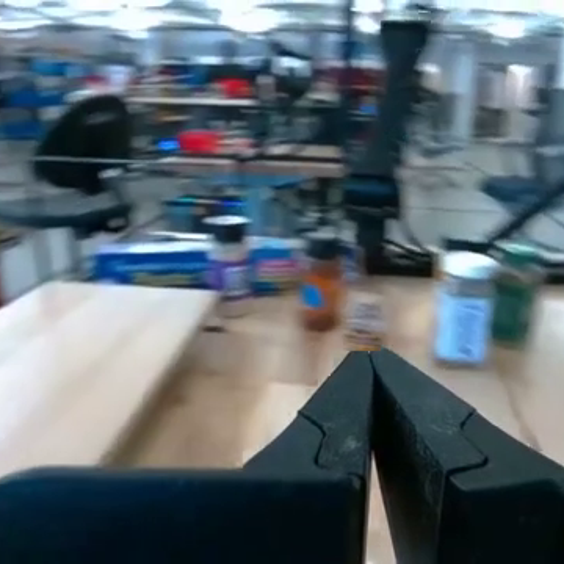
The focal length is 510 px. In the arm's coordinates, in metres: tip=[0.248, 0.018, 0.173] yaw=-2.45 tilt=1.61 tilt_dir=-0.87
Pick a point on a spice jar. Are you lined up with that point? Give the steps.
Spice jar: at (323, 268)
Going straight down, the gripper lands: below the picture
Gap right in the picture ≈ -0.007 m
Gap up in the picture ≈ 0.430 m
Picture right, in the arm's axes = (cos(yaw), sin(yaw)) = (cos(-2.45), sin(-2.45)) = (-0.770, -0.638)
Picture up, in the arm's axes = (-sin(yaw), cos(yaw)) = (0.638, -0.770)
Move = gap right × picture right + gap up × picture up = -0.007 × (-0.770, -0.638) + 0.430 × (0.638, -0.770) = (0.280, -0.327) m
Target = tip + move = (0.248, 0.018) + (0.280, -0.327) = (0.528, -0.309) m
Length of the move = √(0.280² + (-0.327)²) = 0.430 m
Lined up (within 0.02 m)? 0.430 ≥ 0.02, so no
